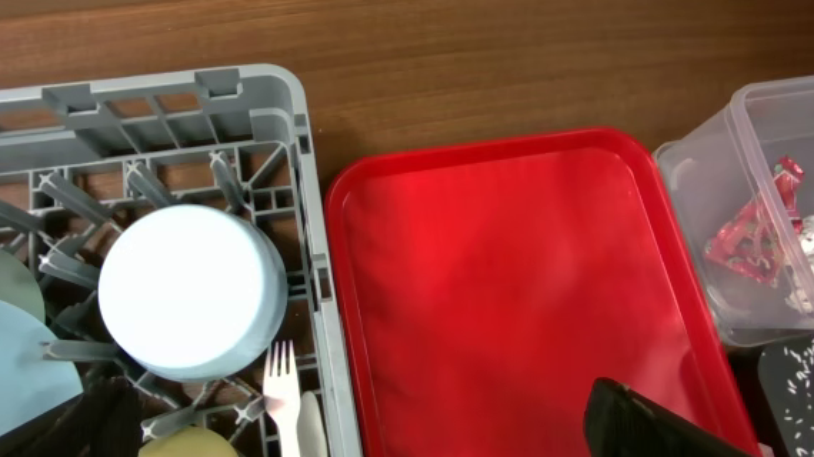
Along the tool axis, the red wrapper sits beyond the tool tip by 264 mm.
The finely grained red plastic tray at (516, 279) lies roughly 318 mm from the fingertips.
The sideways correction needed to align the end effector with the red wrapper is 310 mm right.
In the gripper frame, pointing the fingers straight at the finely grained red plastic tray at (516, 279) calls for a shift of 127 mm right and 128 mm down.
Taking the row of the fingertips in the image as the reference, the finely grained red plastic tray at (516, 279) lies above it.
